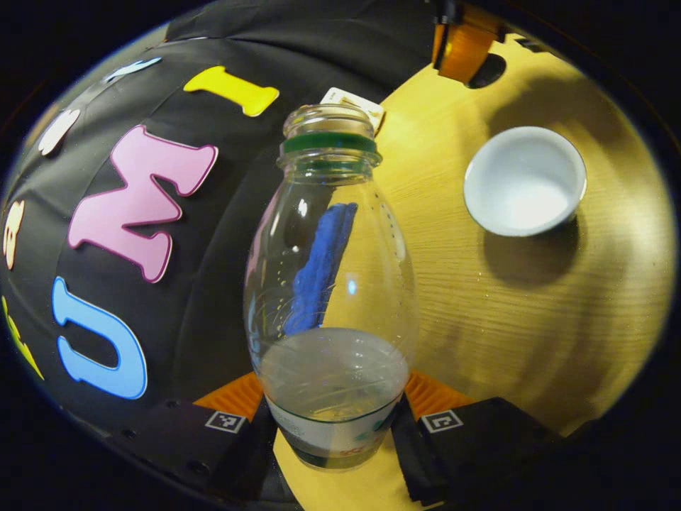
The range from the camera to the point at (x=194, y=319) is 405 mm.
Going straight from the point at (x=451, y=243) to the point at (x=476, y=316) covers 82 mm.
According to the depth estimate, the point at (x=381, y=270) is 75 mm from the camera.
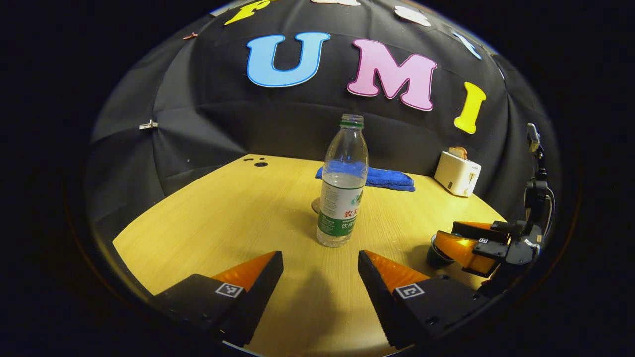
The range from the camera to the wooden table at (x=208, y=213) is 291 mm.
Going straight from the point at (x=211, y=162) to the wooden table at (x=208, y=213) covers 458 mm.
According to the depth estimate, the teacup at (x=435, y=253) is 181 mm from the camera.
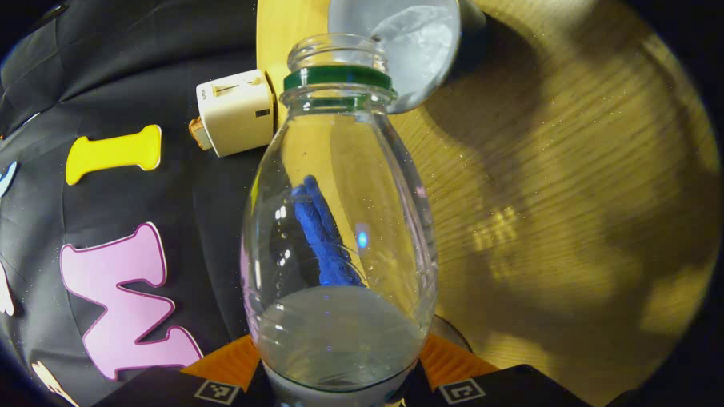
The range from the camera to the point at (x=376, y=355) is 72 mm.
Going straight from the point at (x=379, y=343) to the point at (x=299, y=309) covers 30 mm.
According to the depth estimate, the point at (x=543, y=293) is 99 mm from the camera.
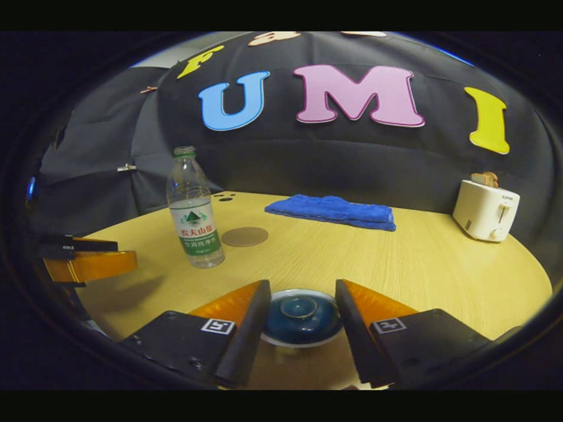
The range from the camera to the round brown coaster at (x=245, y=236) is 402 mm.
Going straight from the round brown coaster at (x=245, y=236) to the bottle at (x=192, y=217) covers 176 mm.
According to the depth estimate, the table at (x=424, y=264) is 243 mm from the camera.
